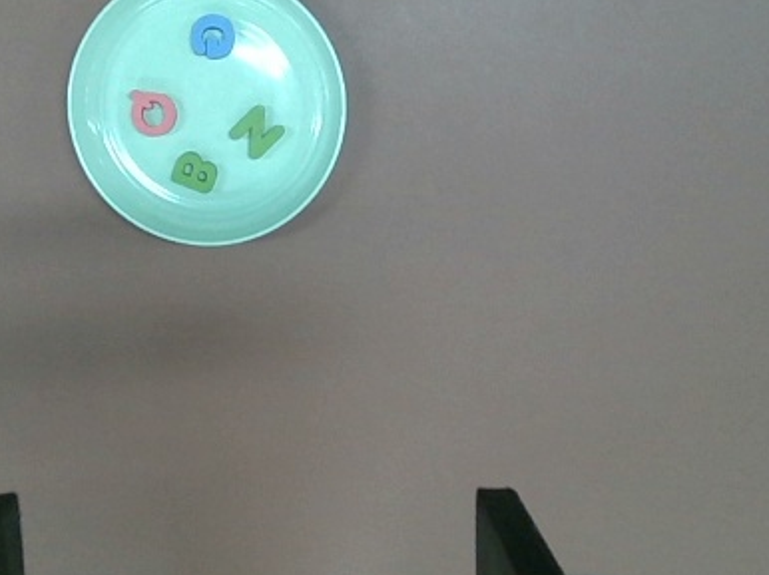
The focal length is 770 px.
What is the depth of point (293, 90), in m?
0.565
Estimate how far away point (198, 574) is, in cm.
63.4
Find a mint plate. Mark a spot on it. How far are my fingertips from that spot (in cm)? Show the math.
Where the fingertips would meet: at (248, 504), depth: about 16.4 cm
Mint plate: at (106, 42), depth: about 55.1 cm
Forward = object depth - fingertip depth = 55.1 - 16.4 = 38.7 cm
Right of the fingertips: about -12.7 cm
Down from the fingertips: about -19.0 cm
Straight-line distance = sqrt(forward^2 + right^2 + down^2) = sqrt(38.7^2 + (-12.7)^2 + (-19.0)^2) = 44.9 cm
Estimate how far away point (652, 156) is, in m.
0.574
